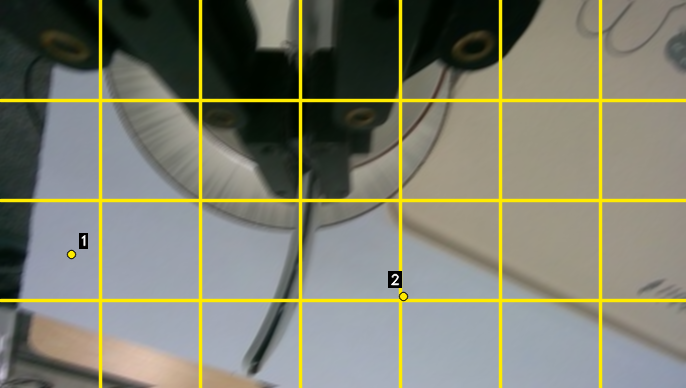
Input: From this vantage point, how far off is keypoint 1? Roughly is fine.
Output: 11 inches
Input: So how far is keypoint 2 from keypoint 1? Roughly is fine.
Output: 11 inches
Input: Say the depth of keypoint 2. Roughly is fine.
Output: 12 inches
